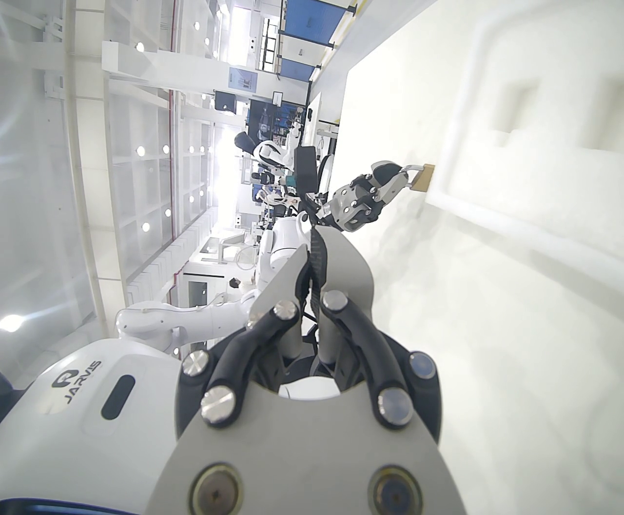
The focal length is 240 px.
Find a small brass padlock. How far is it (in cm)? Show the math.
Position in the image: (423, 177)
Opposite edges: (417, 191), (427, 164)
Size in the image = √((427 − 417)² + (191 − 164)²) = 29 px
True size ≈ 4.0 cm
Depth = focal length × true size ÷ size in the image = 240 × 4.0 ÷ 29 = 33.1 cm
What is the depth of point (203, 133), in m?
5.704
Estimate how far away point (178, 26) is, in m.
4.124
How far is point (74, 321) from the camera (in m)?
3.147
